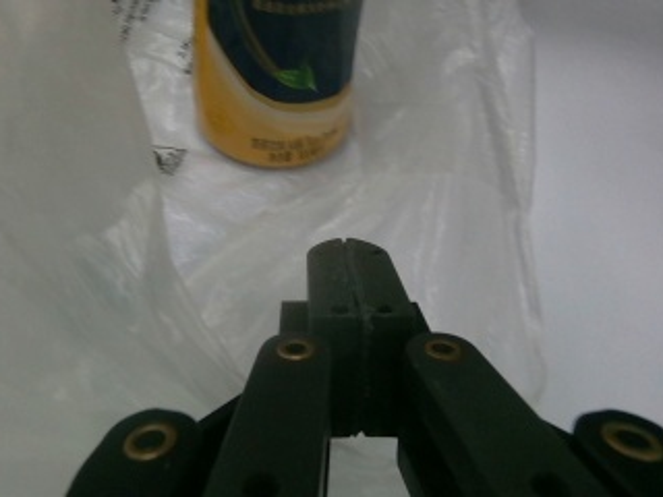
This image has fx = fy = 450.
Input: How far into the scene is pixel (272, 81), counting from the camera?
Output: 13.8 cm
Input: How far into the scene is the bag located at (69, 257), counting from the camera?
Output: 11.9 cm
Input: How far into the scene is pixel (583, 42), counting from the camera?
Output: 24.5 cm
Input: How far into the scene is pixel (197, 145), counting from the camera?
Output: 16.7 cm
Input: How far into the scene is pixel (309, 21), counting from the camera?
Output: 12.6 cm
